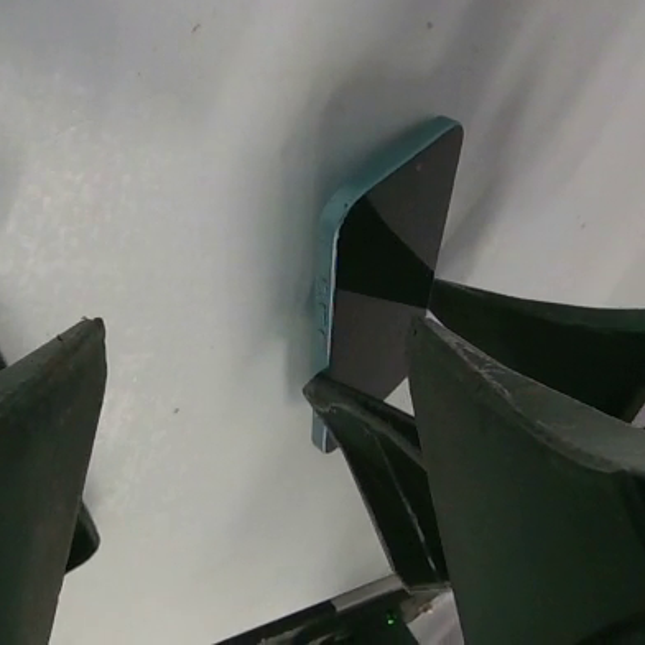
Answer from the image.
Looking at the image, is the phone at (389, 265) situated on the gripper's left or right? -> right
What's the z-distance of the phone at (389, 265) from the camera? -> roughly 25 centimetres
